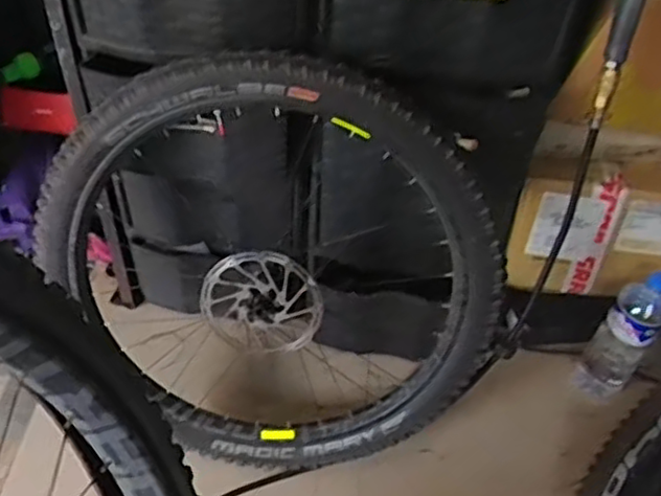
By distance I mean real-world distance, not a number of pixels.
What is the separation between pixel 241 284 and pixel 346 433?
0.334m

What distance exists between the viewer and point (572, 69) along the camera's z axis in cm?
96.4

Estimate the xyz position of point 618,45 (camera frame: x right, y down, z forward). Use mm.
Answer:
(327, -230, 822)

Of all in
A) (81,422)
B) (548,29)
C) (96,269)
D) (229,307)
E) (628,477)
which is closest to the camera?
(81,422)

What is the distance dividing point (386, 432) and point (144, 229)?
55.3 centimetres

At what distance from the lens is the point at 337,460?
1.171 m

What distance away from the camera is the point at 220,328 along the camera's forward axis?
1041 millimetres

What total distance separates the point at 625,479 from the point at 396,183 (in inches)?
23.10

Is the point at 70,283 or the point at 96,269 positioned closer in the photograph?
the point at 70,283

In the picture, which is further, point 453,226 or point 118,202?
point 118,202

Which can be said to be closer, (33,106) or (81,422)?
(81,422)

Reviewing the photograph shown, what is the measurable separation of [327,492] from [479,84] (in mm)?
679

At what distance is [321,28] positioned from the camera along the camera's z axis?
96.7 centimetres

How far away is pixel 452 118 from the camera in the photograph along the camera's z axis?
1.040 m

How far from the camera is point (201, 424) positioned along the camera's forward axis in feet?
3.877

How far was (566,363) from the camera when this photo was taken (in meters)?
1.368

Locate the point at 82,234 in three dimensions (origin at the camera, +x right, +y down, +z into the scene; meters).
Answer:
(-0.362, -0.019, 1.021)

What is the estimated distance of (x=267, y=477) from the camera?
1.184 m

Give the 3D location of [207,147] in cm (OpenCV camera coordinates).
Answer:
(-17.8, -14.6, 102.3)

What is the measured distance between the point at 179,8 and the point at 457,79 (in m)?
0.389

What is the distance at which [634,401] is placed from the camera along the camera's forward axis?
122.8 cm

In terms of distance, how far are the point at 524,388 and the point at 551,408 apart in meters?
0.058

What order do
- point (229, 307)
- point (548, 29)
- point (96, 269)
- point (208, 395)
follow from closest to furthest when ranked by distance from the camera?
point (548, 29) < point (229, 307) < point (208, 395) < point (96, 269)
